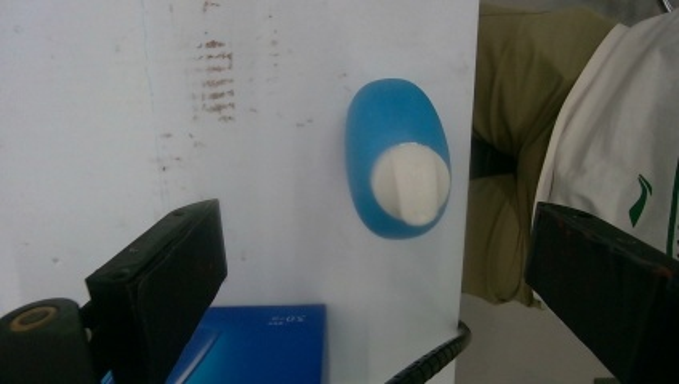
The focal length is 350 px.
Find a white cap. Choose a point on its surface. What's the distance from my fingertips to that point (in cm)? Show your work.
Where the fingertips would meet: at (369, 215), depth ≈ 11.4 cm
White cap: at (410, 175), depth ≈ 14.2 cm
Forward = object depth - fingertip depth = 14.2 - 11.4 = 2.8 cm
Right of the fingertips ≈ 1.9 cm
Down from the fingertips ≈ -1.5 cm
Distance = √(forward² + right² + down²) = √(2.8² + 1.9² + (-1.5)²) = 3.7 cm
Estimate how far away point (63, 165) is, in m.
0.330
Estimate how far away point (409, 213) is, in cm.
14.2
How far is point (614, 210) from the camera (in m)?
0.351
